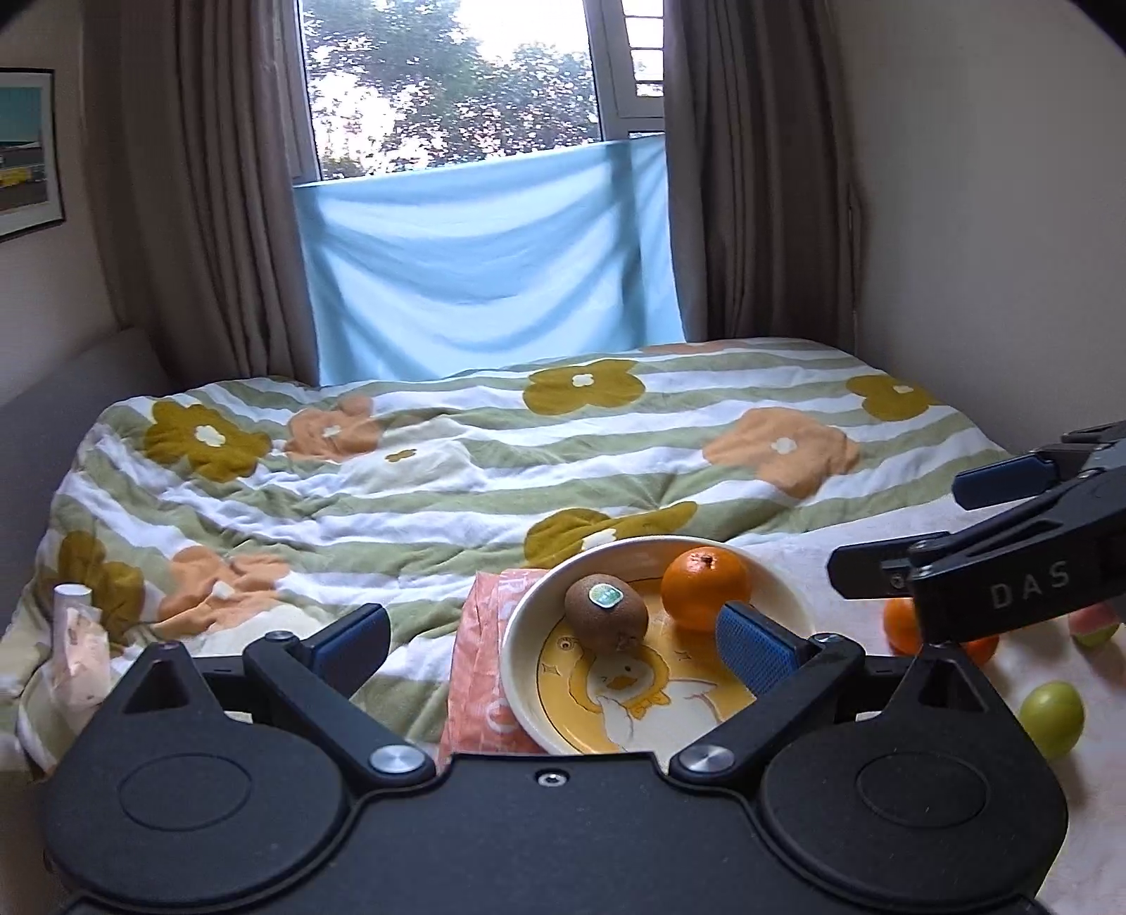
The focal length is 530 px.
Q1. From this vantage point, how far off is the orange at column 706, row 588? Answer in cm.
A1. 31.9

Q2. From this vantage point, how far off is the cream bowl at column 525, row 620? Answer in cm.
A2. 34.0

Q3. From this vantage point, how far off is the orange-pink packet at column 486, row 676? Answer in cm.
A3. 32.6

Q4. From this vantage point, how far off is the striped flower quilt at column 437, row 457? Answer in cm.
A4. 97.6

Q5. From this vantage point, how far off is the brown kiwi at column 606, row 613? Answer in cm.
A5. 32.3

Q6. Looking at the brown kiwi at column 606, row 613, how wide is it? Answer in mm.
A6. 55

